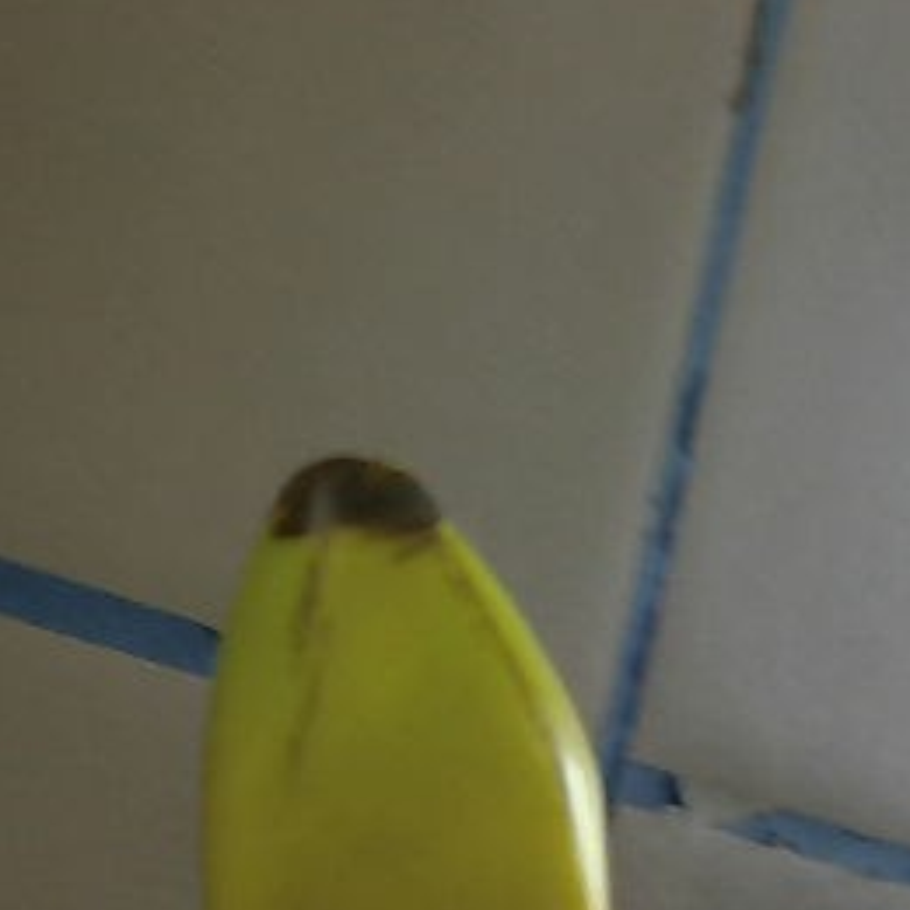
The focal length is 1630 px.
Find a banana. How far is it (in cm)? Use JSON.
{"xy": [400, 782], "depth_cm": 11.7}
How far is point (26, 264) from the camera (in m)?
0.302
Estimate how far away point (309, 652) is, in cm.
12.0
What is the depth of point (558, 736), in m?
0.121
